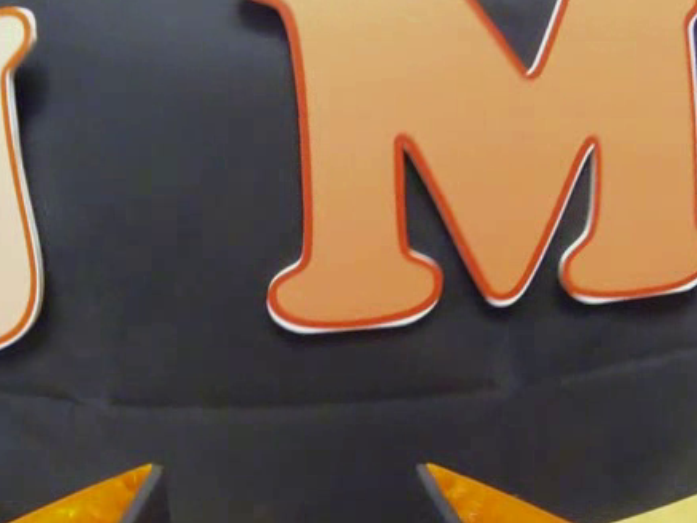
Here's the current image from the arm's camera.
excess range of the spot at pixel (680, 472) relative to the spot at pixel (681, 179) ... 0.103 metres
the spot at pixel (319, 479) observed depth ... 0.402 metres
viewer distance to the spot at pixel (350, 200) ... 0.329 metres
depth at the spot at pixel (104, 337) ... 0.358 metres
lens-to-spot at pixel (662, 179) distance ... 0.324 metres
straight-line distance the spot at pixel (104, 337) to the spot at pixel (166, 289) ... 0.071 metres
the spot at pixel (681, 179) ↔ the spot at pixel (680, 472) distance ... 0.360 metres
